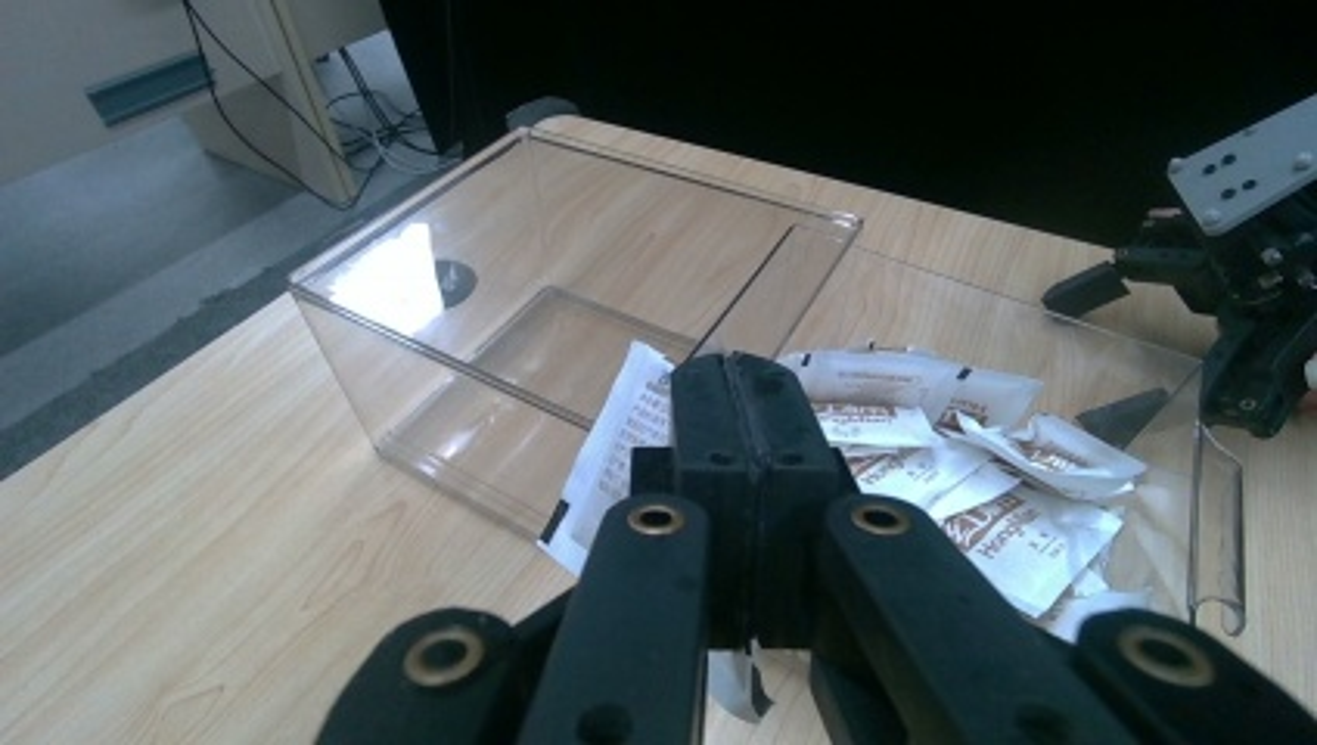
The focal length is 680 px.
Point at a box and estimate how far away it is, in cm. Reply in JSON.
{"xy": [569, 252], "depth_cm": 41.1}
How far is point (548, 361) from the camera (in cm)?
39.1
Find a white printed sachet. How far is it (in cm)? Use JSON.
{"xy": [1057, 457], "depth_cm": 26.0}
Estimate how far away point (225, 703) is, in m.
0.262
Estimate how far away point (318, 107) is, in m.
1.485
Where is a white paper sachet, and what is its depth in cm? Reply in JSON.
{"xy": [1029, 535], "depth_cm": 23.6}
